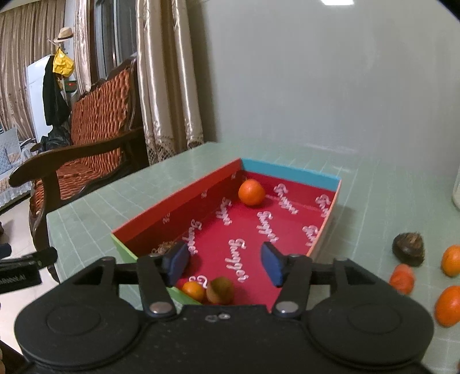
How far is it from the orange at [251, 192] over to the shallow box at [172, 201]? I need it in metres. 0.111 metres
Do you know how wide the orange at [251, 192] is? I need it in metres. 0.040 metres
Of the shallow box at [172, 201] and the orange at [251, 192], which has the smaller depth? The shallow box
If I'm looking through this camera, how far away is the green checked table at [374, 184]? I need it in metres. 0.343 metres
